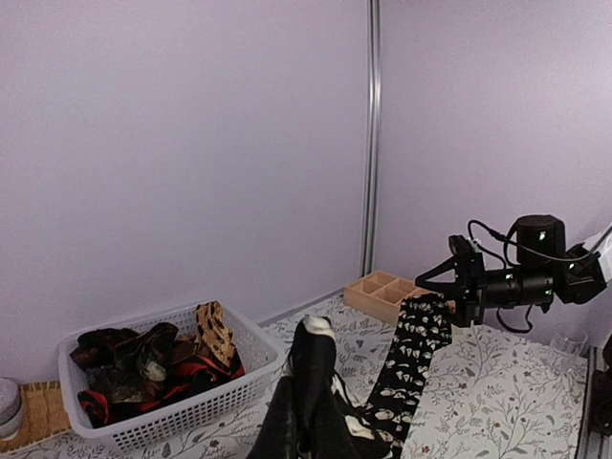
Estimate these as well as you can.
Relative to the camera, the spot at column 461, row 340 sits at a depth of 67 cm.
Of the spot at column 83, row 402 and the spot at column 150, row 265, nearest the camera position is the spot at column 83, row 402.
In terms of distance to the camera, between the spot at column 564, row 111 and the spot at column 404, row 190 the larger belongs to the spot at column 404, row 190.
